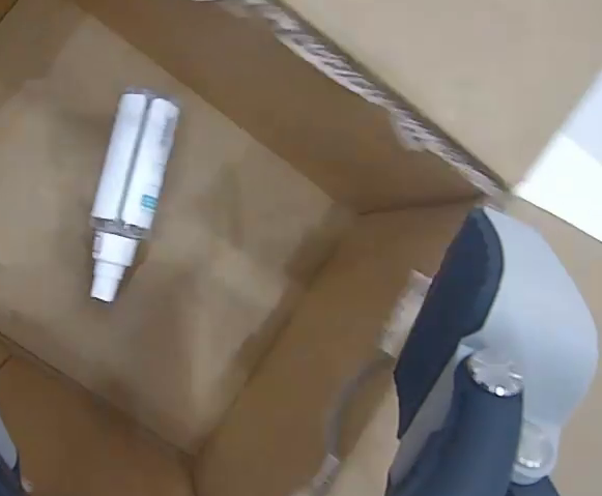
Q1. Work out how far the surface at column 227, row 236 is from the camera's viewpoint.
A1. The surface at column 227, row 236 sits about 36.4cm away.

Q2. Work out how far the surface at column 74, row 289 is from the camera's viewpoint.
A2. The surface at column 74, row 289 sits about 33.1cm away.

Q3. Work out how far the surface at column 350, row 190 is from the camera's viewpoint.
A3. The surface at column 350, row 190 sits about 35.0cm away.

